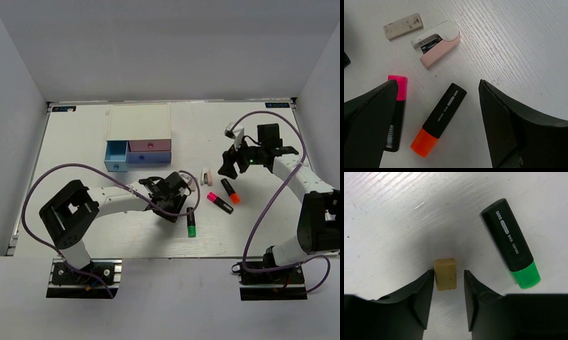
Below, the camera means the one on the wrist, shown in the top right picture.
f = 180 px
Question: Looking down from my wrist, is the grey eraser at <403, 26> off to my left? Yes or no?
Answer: yes

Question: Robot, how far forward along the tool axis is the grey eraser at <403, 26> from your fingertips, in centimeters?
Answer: 11.9 cm from the fingertips.

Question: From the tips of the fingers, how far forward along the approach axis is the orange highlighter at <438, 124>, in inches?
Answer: That'd be 0.3 in.

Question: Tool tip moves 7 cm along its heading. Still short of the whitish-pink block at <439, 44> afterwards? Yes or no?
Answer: yes

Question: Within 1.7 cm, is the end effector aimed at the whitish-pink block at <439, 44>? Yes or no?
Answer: no

